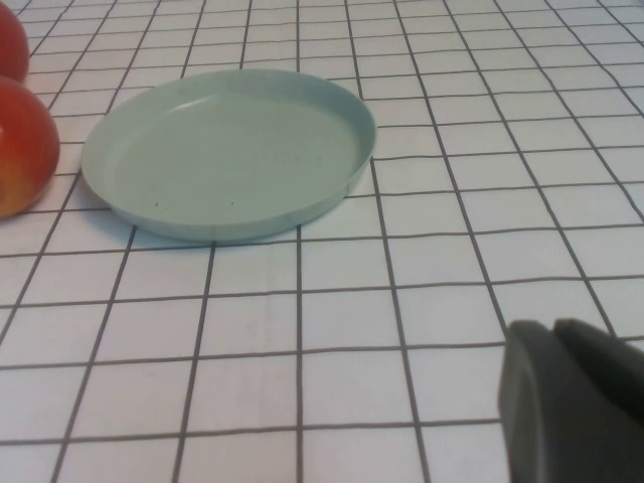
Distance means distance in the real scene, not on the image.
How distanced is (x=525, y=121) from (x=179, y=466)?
1.128ft

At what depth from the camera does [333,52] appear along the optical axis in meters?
0.55

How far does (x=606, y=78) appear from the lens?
1.644ft

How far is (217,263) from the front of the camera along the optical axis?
1.141 feet

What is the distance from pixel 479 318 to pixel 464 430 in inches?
2.62

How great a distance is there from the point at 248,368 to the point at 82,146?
24.2 centimetres

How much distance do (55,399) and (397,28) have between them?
45.6 centimetres

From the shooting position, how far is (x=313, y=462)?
25.5 centimetres

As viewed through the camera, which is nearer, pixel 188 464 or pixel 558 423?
pixel 558 423

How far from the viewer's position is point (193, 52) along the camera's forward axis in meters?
0.56

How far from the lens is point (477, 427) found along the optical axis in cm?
26.5

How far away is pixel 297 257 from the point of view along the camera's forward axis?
1.146 ft

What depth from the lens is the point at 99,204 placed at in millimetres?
392

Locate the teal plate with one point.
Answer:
(226, 150)

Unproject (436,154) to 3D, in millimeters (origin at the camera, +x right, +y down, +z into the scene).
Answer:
(81, -70, 424)

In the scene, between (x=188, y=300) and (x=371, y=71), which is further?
(x=371, y=71)

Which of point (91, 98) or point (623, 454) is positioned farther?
point (91, 98)

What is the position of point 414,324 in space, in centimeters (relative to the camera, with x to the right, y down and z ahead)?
(4.8, 3.6, 30.9)
